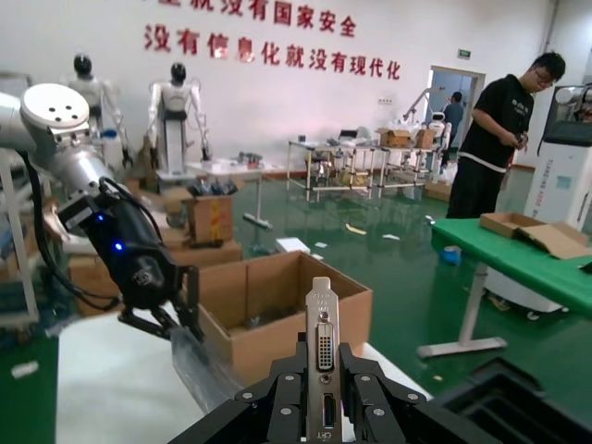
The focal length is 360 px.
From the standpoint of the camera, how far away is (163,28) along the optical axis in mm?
4646

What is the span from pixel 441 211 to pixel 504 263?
11.399 feet

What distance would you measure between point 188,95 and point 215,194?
7.835ft

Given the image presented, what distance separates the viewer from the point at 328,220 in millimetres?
4060

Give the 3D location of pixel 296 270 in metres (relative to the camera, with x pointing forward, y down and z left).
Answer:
(0.863, 0.110, 0.004)

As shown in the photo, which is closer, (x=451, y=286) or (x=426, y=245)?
(x=451, y=286)

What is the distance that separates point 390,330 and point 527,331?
80.9 centimetres

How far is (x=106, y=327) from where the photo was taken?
0.808 m

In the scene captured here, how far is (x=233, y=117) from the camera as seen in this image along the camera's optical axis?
5.383 meters

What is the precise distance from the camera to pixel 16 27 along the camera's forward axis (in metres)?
4.036

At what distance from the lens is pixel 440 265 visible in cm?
302.4

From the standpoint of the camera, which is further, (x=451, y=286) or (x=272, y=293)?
(x=451, y=286)

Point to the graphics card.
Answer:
(321,356)

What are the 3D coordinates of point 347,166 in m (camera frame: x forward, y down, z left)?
(5.449, -0.872, -0.739)

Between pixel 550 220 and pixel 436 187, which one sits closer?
pixel 550 220

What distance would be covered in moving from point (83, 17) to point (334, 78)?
11.572 ft

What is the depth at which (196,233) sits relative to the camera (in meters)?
2.138

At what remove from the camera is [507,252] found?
4.508 feet
